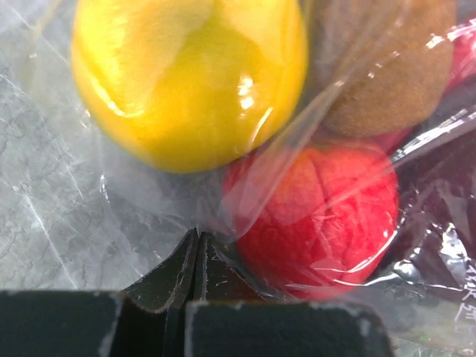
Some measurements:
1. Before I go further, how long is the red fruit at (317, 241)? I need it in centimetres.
7.0
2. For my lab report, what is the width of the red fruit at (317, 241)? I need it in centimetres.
4.9
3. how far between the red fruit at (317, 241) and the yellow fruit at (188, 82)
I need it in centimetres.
7.2
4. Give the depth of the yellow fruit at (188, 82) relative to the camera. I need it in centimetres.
10.3
